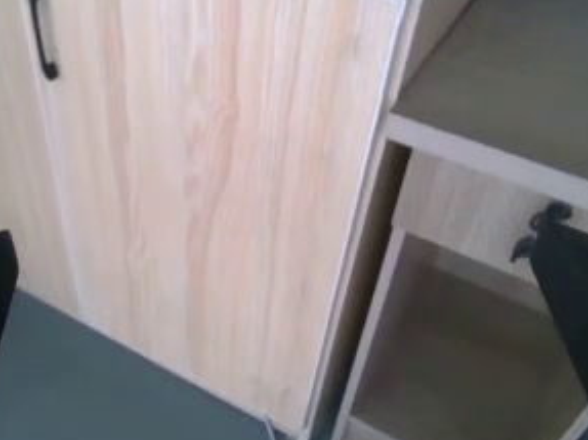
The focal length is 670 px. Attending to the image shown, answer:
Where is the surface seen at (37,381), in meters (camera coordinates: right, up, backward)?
(-0.441, -0.278, -1.089)

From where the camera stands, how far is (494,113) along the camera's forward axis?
0.639 m

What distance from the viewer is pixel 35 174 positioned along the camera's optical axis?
90.3cm

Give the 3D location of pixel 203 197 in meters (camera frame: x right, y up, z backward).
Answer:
(-0.108, 0.025, -0.785)

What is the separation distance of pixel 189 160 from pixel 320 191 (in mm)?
158

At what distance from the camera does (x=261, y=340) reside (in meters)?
0.905

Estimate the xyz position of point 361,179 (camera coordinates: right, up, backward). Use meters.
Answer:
(0.062, 0.038, -0.676)

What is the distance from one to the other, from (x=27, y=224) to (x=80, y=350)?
273 millimetres

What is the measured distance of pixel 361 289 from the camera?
833 millimetres

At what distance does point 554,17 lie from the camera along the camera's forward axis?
2.516ft

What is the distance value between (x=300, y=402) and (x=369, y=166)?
429 millimetres

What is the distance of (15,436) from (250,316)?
18.62 inches

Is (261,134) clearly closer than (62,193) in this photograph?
Yes

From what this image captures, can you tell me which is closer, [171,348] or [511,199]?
[511,199]

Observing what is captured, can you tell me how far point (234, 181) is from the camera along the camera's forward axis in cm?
74.8

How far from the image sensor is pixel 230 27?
636 mm

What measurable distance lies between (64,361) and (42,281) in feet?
0.502

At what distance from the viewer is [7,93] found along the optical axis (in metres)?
0.828

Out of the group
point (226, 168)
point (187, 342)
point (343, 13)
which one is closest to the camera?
point (343, 13)

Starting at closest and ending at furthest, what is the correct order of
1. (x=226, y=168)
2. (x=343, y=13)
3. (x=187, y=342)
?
(x=343, y=13)
(x=226, y=168)
(x=187, y=342)

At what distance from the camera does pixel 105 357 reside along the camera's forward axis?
113.3 cm

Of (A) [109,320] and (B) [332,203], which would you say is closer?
(B) [332,203]

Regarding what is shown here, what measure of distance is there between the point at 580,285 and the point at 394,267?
648 mm
